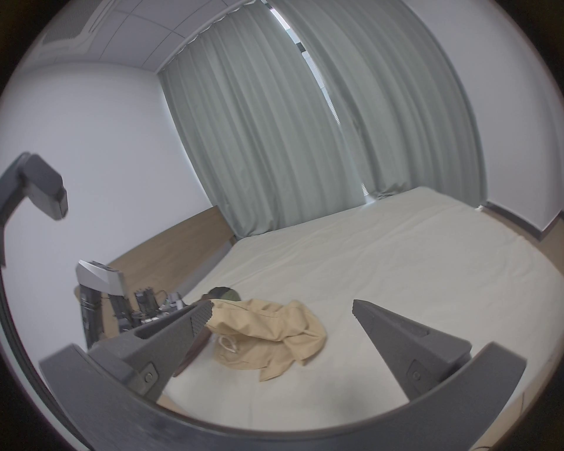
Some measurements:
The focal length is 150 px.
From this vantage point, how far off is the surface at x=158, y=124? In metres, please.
1.164 metres
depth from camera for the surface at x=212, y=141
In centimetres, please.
136.0 centimetres
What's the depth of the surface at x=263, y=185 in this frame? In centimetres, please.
141.8 centimetres
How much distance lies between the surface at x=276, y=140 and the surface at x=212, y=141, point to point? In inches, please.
27.3 inches
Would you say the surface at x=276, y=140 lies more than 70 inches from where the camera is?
no
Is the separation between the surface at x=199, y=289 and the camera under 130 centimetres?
yes
